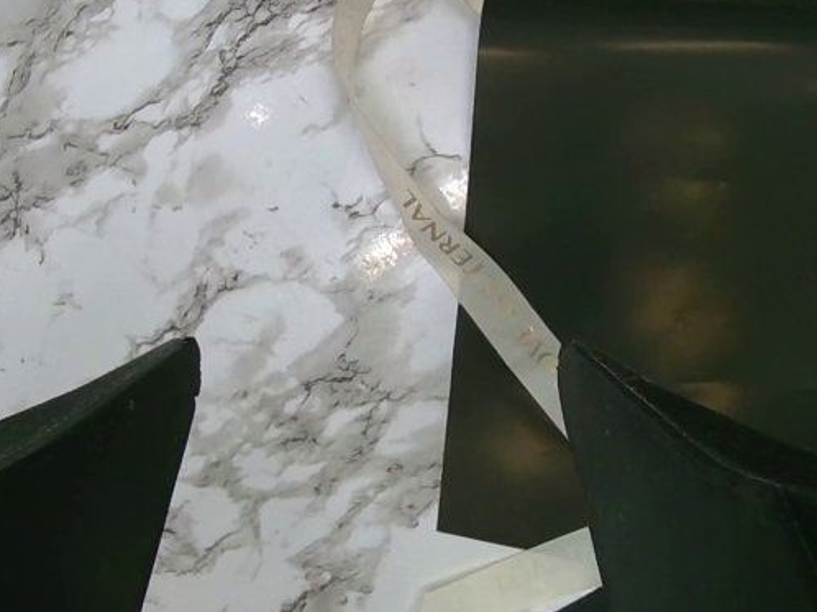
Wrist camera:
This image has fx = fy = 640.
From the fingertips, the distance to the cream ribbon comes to 22.1 cm.
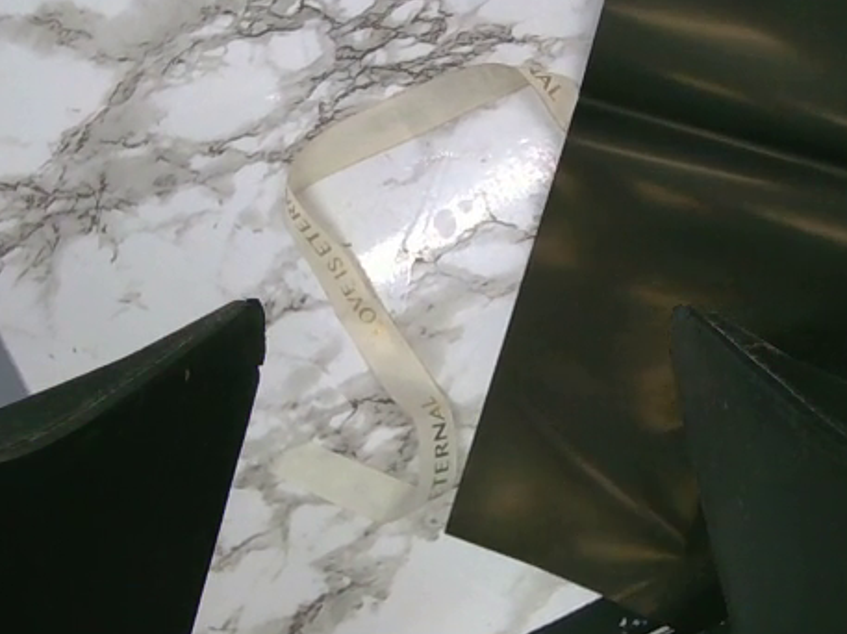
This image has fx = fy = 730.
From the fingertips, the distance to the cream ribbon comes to 30.1 cm.
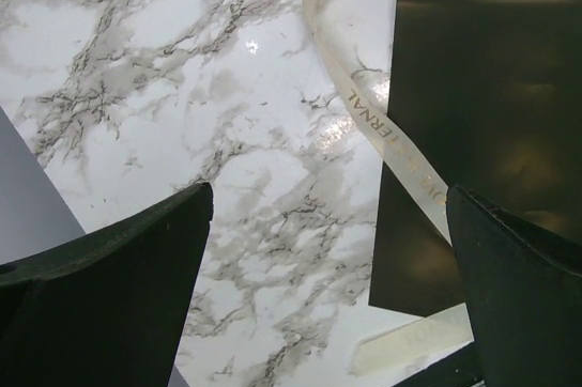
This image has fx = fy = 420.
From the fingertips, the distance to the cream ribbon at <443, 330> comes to 21.9 cm.
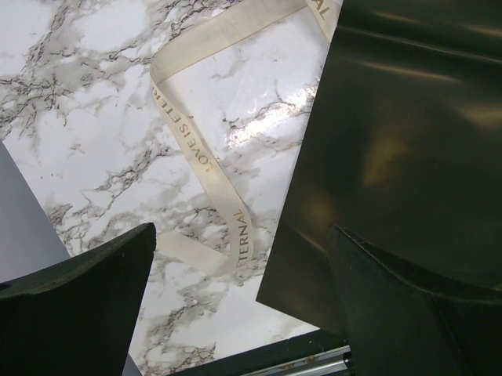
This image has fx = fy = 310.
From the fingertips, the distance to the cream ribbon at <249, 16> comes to 19.3 cm.
